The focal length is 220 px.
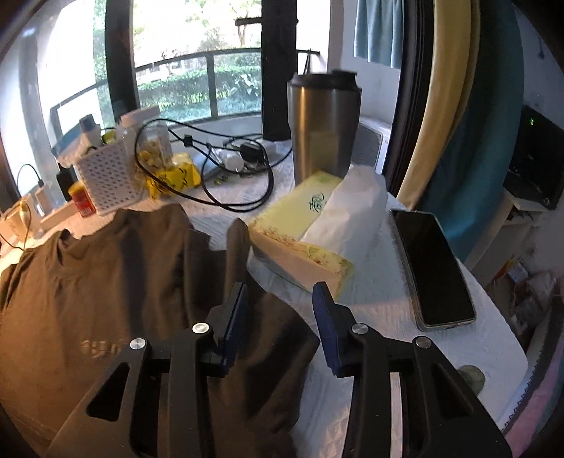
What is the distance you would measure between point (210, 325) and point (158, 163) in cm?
29.4

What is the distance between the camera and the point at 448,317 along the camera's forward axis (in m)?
0.142

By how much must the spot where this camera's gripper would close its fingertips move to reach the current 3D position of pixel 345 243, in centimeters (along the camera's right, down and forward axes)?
(4.7, -2.7, 2.2)

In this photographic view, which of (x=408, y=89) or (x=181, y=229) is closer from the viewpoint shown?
(x=181, y=229)

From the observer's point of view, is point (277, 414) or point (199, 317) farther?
point (199, 317)

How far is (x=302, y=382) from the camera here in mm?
120

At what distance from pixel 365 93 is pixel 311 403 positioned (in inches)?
91.47

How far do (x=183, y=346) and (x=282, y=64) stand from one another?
1.671 ft

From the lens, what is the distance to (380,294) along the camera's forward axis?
0.179 m

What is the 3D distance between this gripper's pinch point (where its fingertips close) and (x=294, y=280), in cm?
5.9

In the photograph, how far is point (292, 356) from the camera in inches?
5.13

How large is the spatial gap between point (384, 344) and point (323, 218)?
0.116 m

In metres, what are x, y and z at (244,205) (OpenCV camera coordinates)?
(-0.044, -0.031, 0.273)

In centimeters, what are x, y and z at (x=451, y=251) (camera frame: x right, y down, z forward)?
(20.3, 2.5, 19.7)

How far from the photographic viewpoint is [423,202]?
65.9cm

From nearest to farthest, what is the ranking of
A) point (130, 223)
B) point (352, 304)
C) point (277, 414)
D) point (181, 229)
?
point (277, 414), point (352, 304), point (181, 229), point (130, 223)

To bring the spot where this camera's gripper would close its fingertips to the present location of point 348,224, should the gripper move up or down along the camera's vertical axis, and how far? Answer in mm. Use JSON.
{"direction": "up", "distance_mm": 41}

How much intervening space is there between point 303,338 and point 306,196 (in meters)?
0.126

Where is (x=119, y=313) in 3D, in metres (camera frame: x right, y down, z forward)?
(-0.149, 0.078, 0.152)

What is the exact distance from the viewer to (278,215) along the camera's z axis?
0.609 ft

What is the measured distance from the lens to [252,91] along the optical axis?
5.651 ft

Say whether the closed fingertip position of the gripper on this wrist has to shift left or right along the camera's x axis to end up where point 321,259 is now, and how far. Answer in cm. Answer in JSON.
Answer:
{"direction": "right", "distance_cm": 2.8}

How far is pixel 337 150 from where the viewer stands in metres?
0.230

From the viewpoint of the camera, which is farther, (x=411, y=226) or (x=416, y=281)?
(x=411, y=226)

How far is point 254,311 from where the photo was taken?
0.155 metres

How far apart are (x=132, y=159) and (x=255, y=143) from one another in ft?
0.706

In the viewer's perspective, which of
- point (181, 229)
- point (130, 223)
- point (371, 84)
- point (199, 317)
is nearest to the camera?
point (199, 317)
